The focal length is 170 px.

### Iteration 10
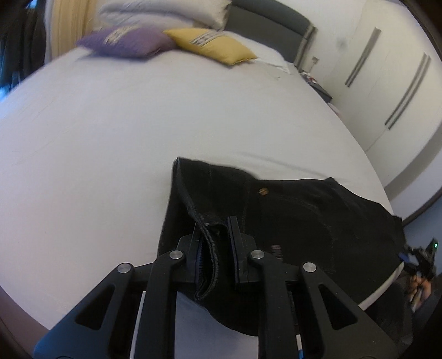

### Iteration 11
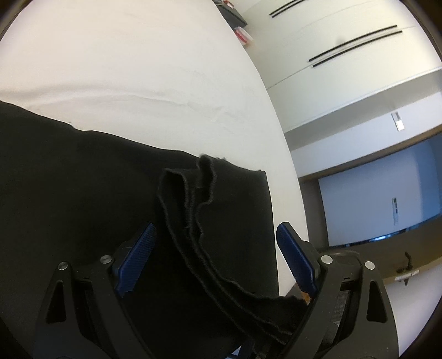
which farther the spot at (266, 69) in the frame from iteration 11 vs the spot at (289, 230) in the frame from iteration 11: The spot at (266, 69) in the frame from iteration 11.
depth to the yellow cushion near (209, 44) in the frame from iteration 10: 634 mm.
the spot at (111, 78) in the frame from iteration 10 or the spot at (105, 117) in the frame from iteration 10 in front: The spot at (105, 117) in the frame from iteration 10.
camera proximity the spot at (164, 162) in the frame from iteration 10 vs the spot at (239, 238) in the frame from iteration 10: The spot at (239, 238) in the frame from iteration 10.
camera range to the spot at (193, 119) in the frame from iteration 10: 314 mm.
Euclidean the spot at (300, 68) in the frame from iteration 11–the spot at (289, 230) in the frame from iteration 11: 1364 mm.
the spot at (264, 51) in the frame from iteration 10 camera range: 1152 mm.
